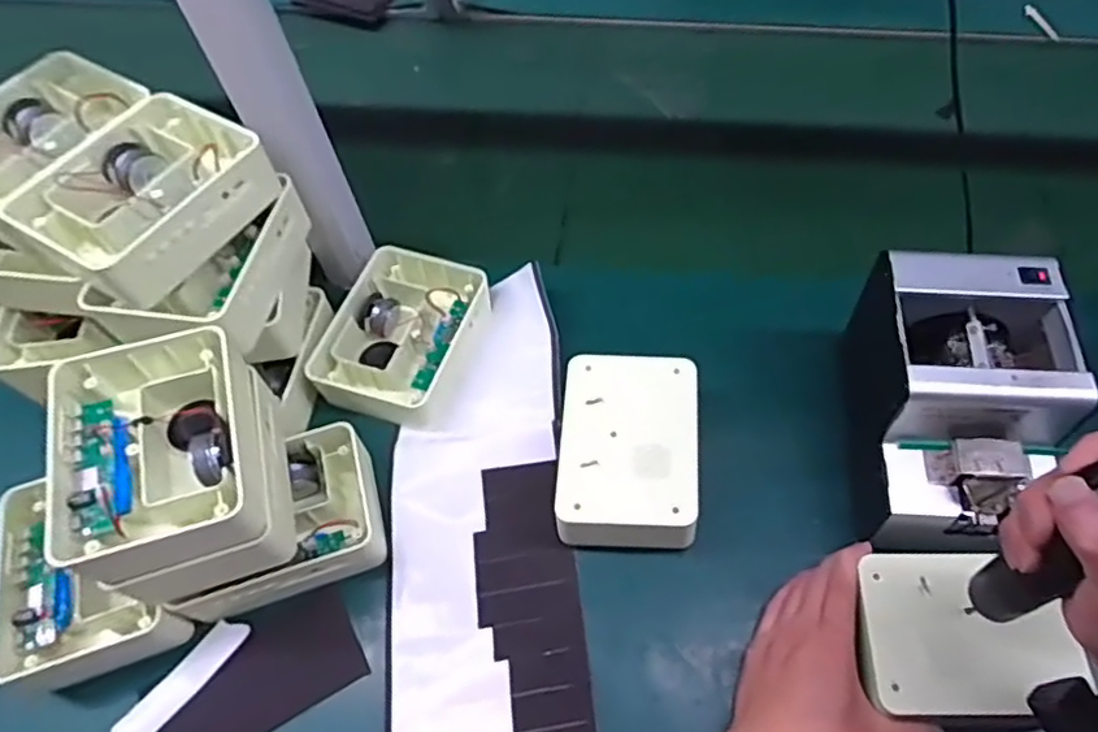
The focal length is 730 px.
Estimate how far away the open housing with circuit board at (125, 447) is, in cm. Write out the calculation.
Edges: (155, 337), (155, 571)
Real size ≈ 15.1 cm
Size in the image = 571 − 337 = 234 px
Depth = focal length × real size / size in the image = 730 × 15.1 / 234 = 47.1 cm
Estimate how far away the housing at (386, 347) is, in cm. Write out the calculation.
Edges: (439, 258), (361, 413)
Real size ≈ 15.1 cm
Size in the image = √((439 − 361)² + (413 − 258)²) = 174 px
Depth = focal length × real size / size in the image = 730 × 15.1 / 174 = 63.4 cm
